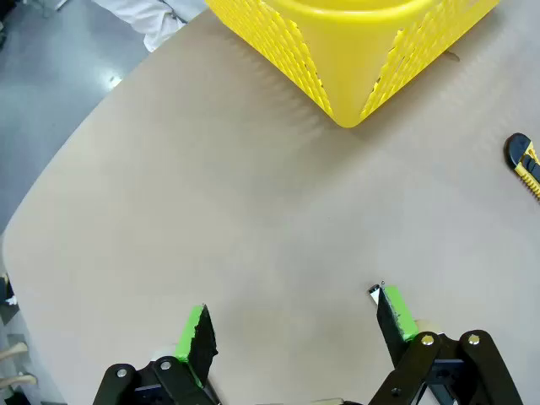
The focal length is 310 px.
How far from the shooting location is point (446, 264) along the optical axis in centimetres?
21.7

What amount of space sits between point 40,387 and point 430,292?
2178 millimetres

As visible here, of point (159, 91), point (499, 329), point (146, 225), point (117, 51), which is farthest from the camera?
point (117, 51)

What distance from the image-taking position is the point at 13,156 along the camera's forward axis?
161.5 cm

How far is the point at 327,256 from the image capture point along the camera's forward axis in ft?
0.79

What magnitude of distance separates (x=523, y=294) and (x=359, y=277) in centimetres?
16.0

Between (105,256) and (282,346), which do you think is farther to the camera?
(105,256)

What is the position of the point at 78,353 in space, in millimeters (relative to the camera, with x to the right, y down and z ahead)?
(-221, 171, 278)

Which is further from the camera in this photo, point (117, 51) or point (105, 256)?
point (117, 51)

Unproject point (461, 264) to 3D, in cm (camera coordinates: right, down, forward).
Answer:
(15.9, 4.8, 21.4)

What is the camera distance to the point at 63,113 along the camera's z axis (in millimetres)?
1522

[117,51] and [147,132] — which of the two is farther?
[117,51]

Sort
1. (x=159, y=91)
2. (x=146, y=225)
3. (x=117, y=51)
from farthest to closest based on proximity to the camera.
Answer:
(x=117, y=51)
(x=159, y=91)
(x=146, y=225)

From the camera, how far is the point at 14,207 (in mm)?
1522

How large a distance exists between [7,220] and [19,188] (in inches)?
9.97

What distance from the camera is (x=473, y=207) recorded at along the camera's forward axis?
0.22m

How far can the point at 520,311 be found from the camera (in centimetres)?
19.3

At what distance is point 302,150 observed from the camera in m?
0.26

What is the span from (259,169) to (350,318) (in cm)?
14.7

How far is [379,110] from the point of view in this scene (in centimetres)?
24.7

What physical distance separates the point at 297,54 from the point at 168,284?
8.64 inches

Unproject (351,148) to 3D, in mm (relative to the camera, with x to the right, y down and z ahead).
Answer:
(70, -48, 248)

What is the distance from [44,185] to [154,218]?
195 millimetres
